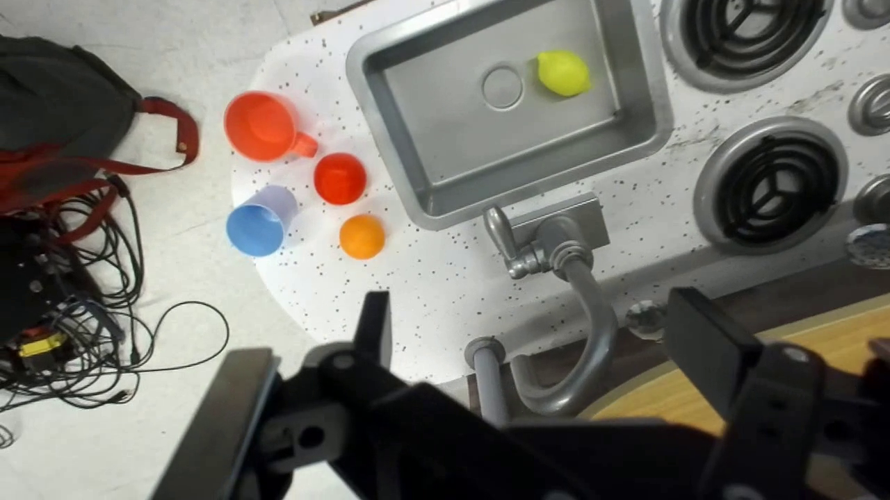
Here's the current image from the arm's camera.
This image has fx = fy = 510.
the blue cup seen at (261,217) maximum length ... 6.9 centimeters
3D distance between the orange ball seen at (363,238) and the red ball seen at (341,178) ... 5.9 centimeters
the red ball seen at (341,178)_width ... 4.4 centimeters
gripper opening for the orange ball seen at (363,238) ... 4.1 centimeters
